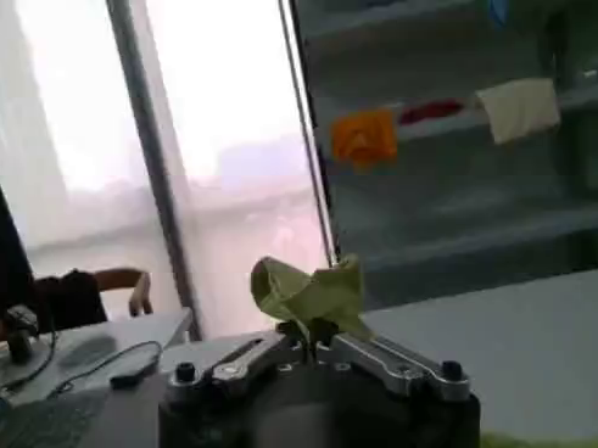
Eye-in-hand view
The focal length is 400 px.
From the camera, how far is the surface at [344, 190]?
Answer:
Somewhere near 156 cm.
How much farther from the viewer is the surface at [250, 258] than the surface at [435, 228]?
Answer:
Just about 44 cm.
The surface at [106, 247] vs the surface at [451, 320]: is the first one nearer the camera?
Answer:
No.
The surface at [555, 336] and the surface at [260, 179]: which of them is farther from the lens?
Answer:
The surface at [260, 179] is farther.
